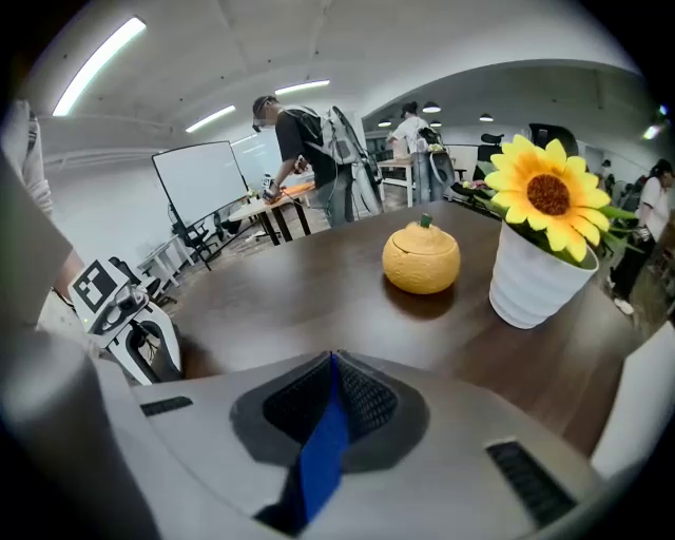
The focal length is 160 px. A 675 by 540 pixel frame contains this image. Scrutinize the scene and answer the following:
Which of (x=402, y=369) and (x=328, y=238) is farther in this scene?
(x=328, y=238)

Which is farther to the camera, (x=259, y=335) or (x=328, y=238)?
(x=328, y=238)

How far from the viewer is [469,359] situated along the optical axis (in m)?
0.114

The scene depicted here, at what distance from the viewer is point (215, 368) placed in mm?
156

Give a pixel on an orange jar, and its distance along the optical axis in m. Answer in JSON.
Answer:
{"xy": [421, 258], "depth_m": 0.156}

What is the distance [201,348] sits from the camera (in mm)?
183

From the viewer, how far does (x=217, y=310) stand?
245mm

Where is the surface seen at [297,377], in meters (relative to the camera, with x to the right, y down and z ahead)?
(-0.020, 0.052, 0.071)

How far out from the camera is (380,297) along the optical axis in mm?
199

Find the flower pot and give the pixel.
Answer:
[534, 278]

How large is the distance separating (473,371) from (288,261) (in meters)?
0.334

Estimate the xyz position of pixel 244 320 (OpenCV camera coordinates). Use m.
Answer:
(-0.140, 0.069, 0.215)

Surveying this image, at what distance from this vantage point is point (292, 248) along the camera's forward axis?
1.201 feet

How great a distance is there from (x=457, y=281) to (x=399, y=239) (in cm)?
10.4

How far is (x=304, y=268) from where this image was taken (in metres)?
0.289

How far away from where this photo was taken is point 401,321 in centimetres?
16.6

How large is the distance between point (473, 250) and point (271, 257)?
0.409 metres

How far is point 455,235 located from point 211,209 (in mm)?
2319

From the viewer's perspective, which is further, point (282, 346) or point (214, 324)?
point (214, 324)
